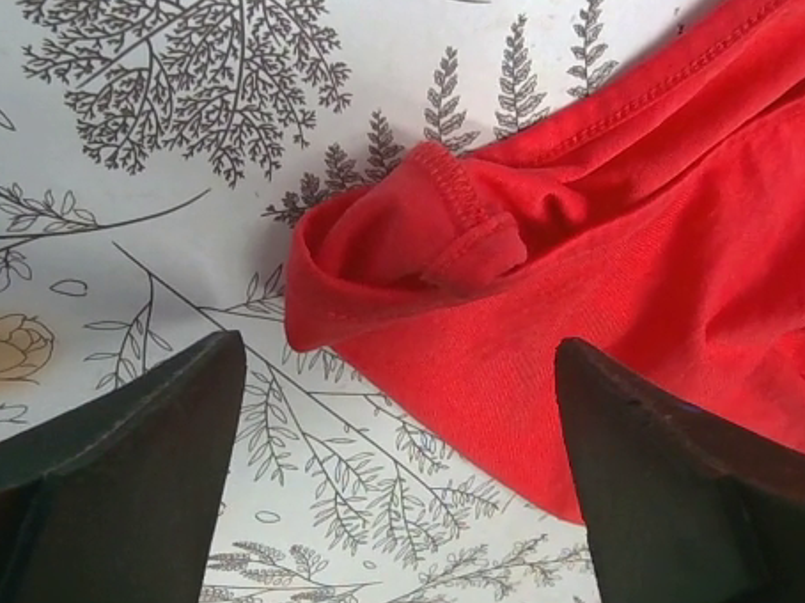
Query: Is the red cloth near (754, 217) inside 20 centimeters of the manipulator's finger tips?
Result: yes
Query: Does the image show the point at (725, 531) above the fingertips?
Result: no
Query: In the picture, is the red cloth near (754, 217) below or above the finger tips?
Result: above
